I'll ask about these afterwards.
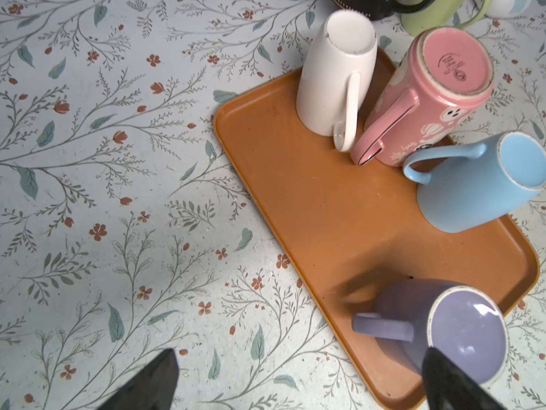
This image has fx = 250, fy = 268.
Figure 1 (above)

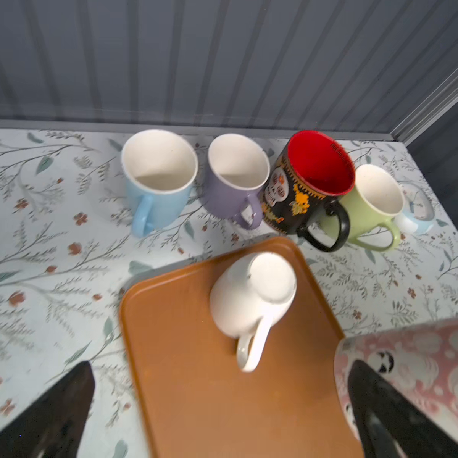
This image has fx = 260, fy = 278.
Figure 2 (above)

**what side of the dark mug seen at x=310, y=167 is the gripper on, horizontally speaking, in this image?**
Left.

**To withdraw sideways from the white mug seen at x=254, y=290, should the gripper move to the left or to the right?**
Left.

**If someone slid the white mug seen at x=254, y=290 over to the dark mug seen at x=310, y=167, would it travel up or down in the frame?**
Up.

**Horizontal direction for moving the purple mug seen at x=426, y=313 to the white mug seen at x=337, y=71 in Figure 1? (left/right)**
Left.

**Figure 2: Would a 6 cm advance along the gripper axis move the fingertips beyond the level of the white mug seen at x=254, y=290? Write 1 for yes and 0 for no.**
0

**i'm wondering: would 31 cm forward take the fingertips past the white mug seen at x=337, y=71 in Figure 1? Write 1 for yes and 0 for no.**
1

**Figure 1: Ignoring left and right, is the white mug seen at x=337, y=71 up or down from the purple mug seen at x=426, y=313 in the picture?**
Up.

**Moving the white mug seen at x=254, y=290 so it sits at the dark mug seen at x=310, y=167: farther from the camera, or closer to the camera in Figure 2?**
Farther.

